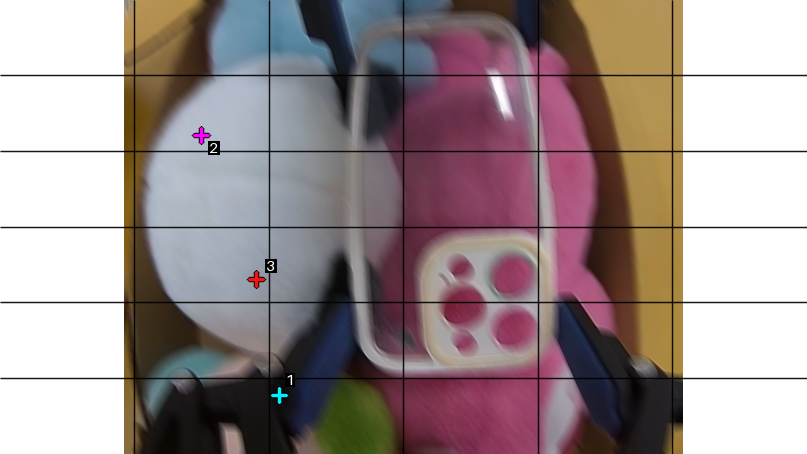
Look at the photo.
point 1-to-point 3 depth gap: 62 mm
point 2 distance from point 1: 119 mm
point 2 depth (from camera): 129 mm
